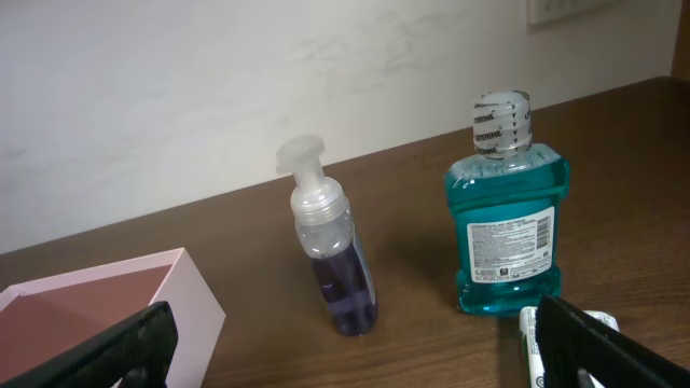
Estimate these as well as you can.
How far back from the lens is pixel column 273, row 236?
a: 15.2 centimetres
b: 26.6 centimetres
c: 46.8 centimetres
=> c
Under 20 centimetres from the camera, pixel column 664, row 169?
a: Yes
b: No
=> b
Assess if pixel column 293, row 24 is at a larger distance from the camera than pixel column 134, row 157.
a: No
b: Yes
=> a
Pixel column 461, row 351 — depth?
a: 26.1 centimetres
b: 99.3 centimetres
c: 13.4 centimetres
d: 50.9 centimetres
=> a
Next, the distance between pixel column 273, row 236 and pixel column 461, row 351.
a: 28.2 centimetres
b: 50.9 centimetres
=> a
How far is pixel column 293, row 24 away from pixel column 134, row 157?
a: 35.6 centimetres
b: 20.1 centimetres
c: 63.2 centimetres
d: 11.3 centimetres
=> a
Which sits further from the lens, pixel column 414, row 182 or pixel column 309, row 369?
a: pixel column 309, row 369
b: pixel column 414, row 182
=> b
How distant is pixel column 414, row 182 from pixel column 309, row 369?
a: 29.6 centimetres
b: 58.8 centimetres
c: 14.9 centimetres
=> a
